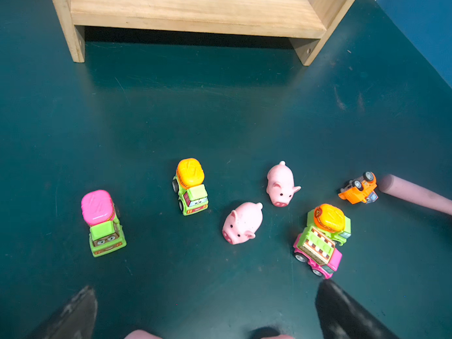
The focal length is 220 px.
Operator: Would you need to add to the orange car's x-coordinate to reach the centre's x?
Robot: No.
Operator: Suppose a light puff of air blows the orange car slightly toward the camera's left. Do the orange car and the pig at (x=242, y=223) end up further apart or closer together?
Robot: Closer together.
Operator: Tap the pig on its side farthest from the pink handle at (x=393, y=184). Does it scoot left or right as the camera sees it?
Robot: Right.
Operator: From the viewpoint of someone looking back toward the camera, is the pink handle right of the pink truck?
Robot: No.
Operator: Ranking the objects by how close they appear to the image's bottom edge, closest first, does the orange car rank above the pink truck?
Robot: No.
